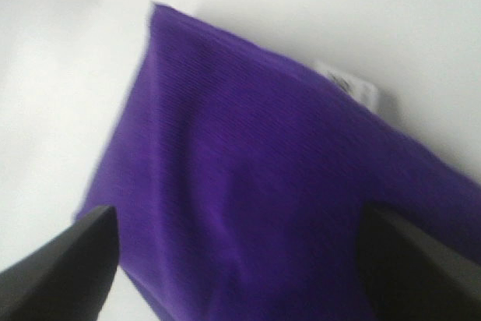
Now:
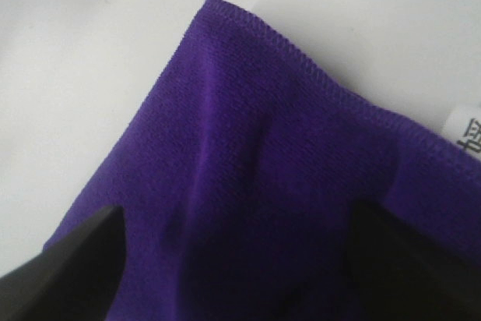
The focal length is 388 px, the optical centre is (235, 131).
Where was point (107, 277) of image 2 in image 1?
on the gripper
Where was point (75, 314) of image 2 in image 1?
on the gripper
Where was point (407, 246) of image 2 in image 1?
on the gripper
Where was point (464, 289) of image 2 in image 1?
on the gripper
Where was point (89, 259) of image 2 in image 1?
on the gripper
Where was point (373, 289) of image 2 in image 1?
on the gripper
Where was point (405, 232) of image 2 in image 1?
on the gripper
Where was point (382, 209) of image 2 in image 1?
on the gripper
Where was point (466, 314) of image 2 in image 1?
on the gripper
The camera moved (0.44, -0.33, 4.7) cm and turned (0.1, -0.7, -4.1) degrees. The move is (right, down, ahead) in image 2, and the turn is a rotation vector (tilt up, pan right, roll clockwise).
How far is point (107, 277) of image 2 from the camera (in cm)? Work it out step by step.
In image 1: it moves with the camera, so can't triangulate
Estimated depth: about 10.4 cm
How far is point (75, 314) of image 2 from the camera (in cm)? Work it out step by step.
In image 1: it moves with the camera, so can't triangulate
Estimated depth: about 8.6 cm
